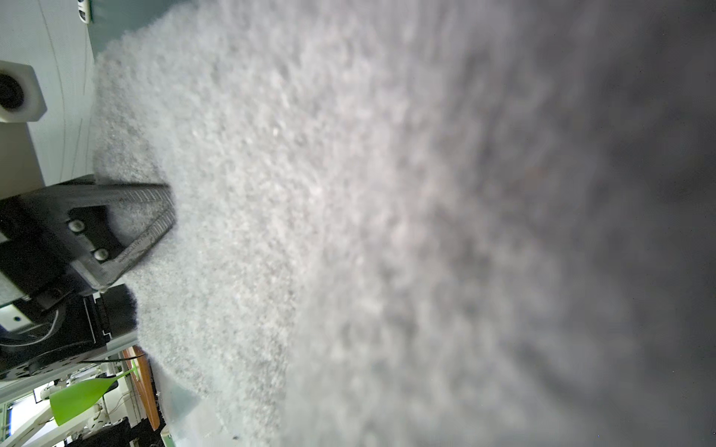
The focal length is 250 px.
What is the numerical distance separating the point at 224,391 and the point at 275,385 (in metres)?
0.047

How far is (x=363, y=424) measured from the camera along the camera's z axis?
0.083 m

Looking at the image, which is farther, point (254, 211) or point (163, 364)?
point (163, 364)

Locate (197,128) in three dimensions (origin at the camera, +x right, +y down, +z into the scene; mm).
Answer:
(-73, -39, 113)

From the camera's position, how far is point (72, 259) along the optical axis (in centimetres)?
14.2

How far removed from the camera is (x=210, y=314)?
146 mm

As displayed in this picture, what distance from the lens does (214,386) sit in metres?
0.150

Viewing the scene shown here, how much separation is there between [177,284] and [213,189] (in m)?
0.086

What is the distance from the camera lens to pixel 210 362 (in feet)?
0.490

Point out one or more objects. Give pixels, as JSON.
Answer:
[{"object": "scarf", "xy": [349, 232]}]

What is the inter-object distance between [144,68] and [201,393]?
6.97 inches

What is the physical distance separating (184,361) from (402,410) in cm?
16.8

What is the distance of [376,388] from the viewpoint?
8.3 centimetres

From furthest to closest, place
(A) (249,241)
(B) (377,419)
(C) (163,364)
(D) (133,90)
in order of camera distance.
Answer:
1. (C) (163,364)
2. (D) (133,90)
3. (A) (249,241)
4. (B) (377,419)

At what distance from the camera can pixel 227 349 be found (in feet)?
0.456

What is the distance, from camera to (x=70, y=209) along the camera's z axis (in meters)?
0.144

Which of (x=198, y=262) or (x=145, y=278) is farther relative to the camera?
(x=145, y=278)

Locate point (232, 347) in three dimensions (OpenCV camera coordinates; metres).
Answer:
(-0.069, 0.064, 0.136)
